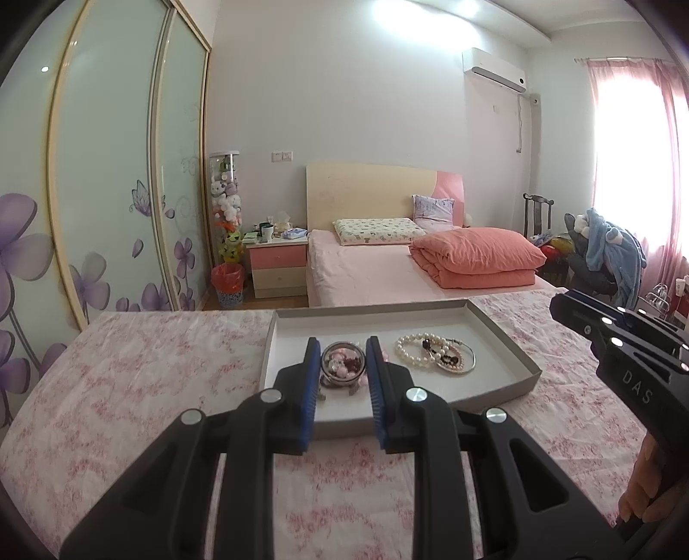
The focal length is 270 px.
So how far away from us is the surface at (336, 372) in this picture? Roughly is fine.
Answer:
1 ft
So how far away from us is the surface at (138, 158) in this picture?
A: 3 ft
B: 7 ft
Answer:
A
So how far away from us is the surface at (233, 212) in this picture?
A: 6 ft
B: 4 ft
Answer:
A
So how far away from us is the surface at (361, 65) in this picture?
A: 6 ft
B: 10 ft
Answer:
A
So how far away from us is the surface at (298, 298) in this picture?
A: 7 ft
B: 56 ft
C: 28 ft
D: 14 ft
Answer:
A
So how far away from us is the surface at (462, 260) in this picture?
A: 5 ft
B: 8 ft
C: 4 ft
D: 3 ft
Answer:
C
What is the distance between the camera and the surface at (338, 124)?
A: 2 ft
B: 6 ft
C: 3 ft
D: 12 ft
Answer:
B
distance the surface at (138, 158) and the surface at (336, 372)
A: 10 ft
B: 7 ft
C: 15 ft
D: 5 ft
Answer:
D
